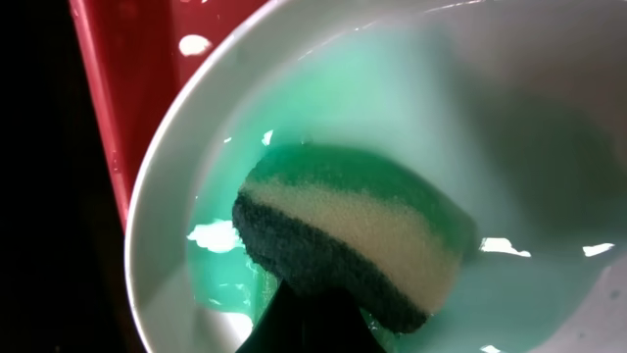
**Question:** What's the depth of the sponge seen at column 347, row 226 in this frame?
**Answer:** 0.082 metres.

**Question:** Give your best guess for how wide the sponge seen at column 347, row 226 is.
**Answer:** 0.038 metres.

**Question:** How long do you think the sponge seen at column 347, row 226 is?
**Answer:** 0.067 metres.

